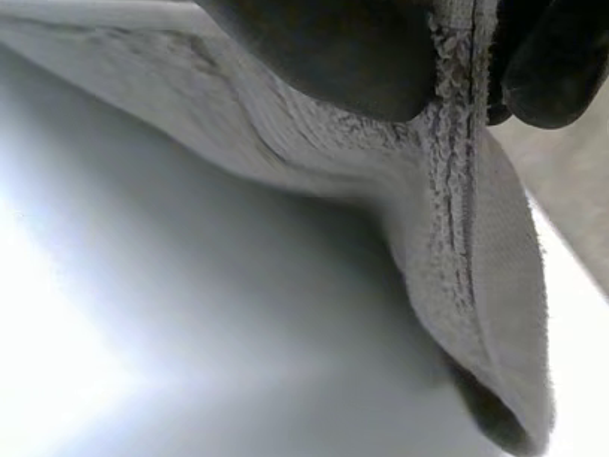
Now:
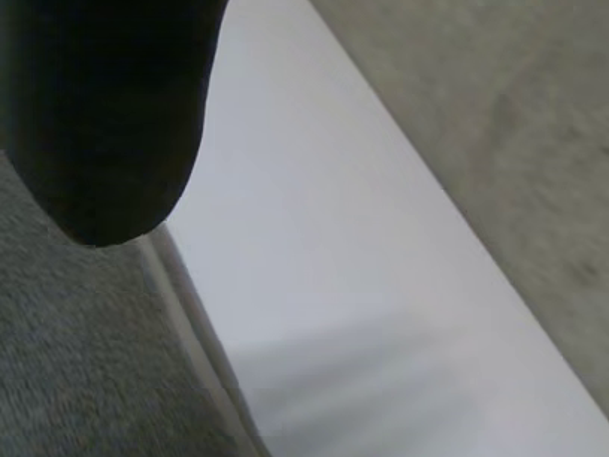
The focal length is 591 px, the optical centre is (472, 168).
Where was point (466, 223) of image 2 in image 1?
[549, 223]
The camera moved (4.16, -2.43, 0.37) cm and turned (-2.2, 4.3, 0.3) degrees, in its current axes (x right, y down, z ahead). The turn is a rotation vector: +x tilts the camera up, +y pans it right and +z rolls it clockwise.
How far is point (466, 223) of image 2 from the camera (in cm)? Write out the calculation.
In image 1: (549, 223)
Lens distortion: small
Without the rotation = (549, 223) rotated by (2.2, -4.3, -0.3) degrees = (504, 200)
Disparity in x = 504 − 466 = 38 px
Pixels from centre = 504 − 472 = 32 px
Depth = (focal length × move right − pixels from centre × move ahead) ÷ disparity = (591 × 4.16 − 32 × 0.37) ÷ 38 = (2458.56 − 11.84) ÷ 38 = 2446.72 ÷ 38 = 64.4 cm
